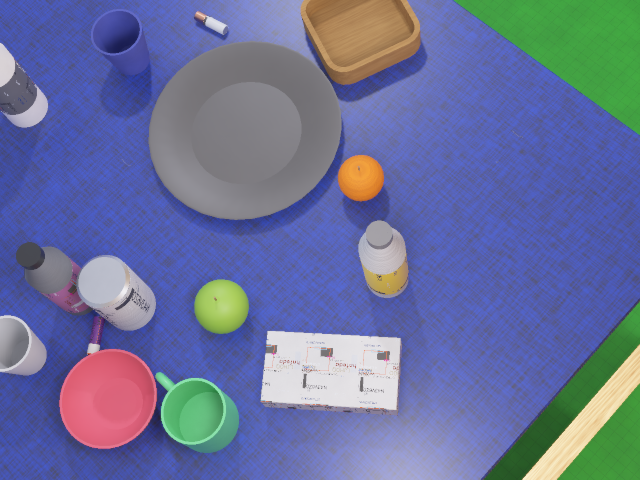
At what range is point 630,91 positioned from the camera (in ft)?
6.891

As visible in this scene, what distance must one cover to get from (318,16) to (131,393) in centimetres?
57.8

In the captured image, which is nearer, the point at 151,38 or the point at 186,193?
the point at 186,193

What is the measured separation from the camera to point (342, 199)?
1.320m

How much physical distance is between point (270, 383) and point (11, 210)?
1.479 ft

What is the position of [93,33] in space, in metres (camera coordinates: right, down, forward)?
(-0.307, -0.280, 1.360)

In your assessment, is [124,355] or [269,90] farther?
[269,90]

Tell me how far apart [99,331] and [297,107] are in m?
0.398

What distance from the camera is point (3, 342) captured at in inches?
50.34

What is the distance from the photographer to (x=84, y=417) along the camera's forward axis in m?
1.252

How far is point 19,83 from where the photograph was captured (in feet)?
4.354

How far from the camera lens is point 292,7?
1.423 metres

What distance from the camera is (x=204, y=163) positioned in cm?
135.6

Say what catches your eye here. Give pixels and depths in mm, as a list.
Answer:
- bottle [384,260]: 1145 mm
- battery [211,22]: 1415 mm

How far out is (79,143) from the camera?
1.393 m

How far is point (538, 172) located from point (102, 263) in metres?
0.565

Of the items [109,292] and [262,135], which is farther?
[262,135]

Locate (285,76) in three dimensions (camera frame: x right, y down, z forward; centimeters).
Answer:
(-4.7, -22.5, 137.8)
